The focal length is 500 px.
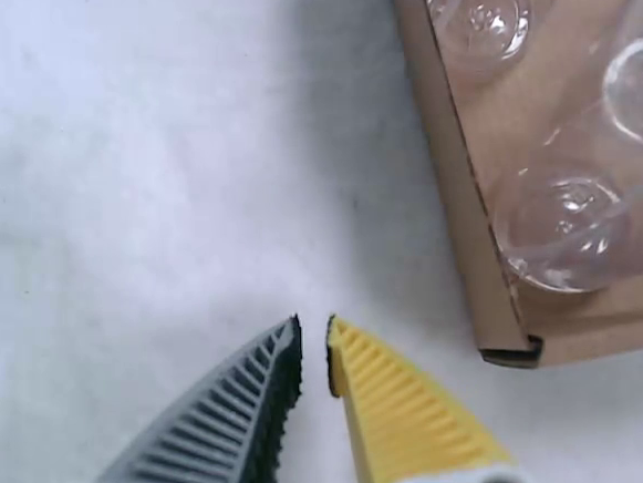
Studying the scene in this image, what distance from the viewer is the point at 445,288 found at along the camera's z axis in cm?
16.0

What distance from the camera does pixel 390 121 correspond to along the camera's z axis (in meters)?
0.173

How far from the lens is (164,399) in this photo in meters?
0.159

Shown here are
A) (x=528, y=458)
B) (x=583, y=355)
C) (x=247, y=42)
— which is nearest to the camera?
(x=583, y=355)

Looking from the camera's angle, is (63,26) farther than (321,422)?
Yes

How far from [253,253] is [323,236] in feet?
0.078

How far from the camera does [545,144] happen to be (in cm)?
16.4

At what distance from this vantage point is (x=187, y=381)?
160mm

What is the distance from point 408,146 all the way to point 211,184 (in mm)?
69

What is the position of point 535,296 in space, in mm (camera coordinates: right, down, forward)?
(68, 17, 157)

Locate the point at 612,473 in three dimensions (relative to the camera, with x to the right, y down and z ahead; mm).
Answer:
(87, 69, 147)

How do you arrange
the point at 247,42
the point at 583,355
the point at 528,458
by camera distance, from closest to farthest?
the point at 583,355
the point at 528,458
the point at 247,42

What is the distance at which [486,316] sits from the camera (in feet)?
0.459

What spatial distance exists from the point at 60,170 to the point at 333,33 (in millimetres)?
108

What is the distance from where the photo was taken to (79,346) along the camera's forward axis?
16.4 cm

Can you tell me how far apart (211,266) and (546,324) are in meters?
0.108

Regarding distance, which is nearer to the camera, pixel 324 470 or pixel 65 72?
pixel 324 470

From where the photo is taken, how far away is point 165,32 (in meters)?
0.186

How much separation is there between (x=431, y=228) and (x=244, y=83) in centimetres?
8.4

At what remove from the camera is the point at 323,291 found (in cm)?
16.2

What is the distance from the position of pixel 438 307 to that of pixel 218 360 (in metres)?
0.072

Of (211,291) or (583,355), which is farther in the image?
(211,291)

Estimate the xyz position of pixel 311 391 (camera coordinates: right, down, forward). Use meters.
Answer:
(-0.003, 0.047, 0.156)
